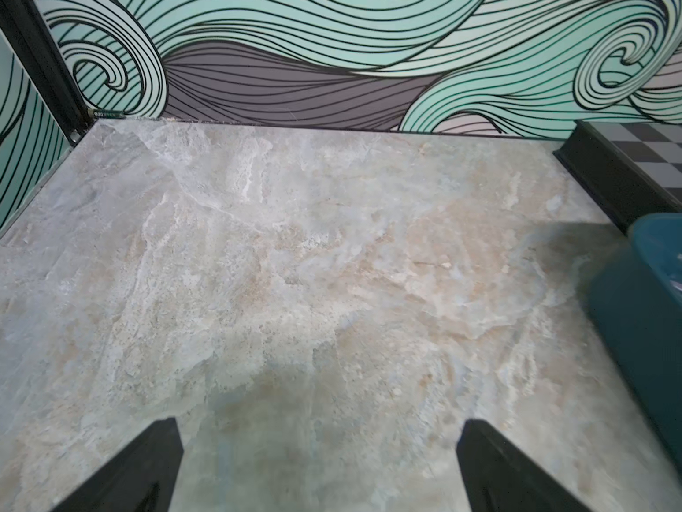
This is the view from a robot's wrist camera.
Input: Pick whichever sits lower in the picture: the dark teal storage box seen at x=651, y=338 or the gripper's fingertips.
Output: the gripper's fingertips
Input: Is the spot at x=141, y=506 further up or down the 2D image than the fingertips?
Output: down
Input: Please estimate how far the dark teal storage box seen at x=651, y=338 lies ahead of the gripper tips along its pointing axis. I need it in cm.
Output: 9 cm
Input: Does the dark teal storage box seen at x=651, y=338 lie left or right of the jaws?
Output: right
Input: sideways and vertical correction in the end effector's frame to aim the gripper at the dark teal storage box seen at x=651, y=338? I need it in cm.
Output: 22 cm to the right / 4 cm down
